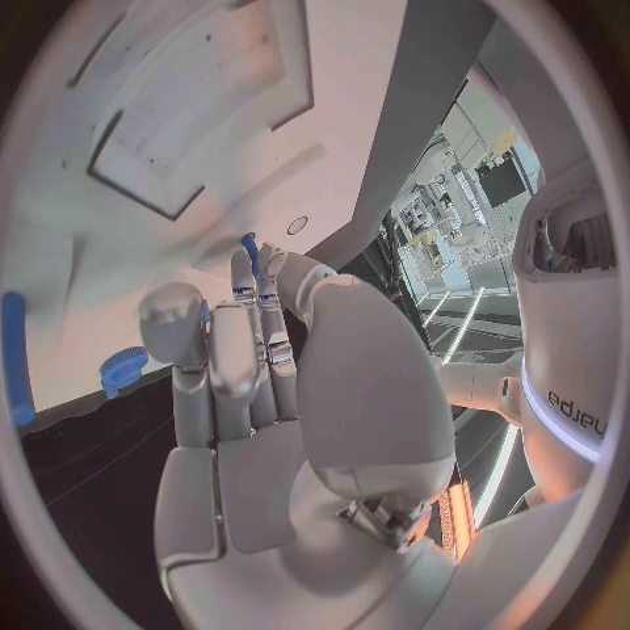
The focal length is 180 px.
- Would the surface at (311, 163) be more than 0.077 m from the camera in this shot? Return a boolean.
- true
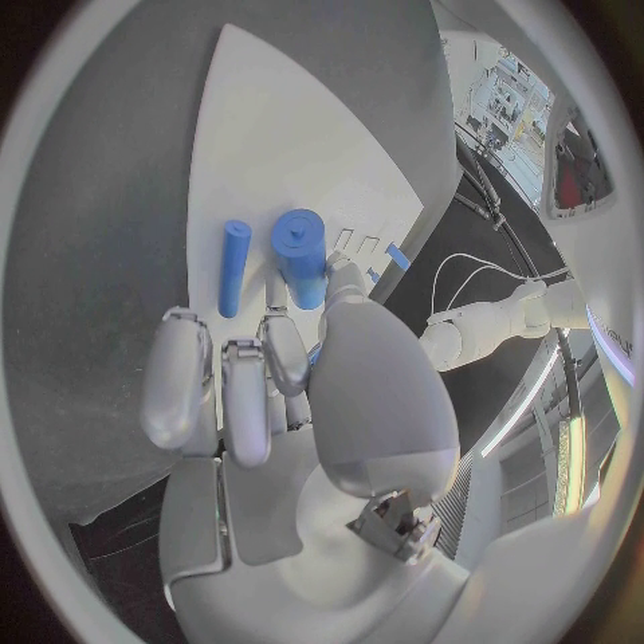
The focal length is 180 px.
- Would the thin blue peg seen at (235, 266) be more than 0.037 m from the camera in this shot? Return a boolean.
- true
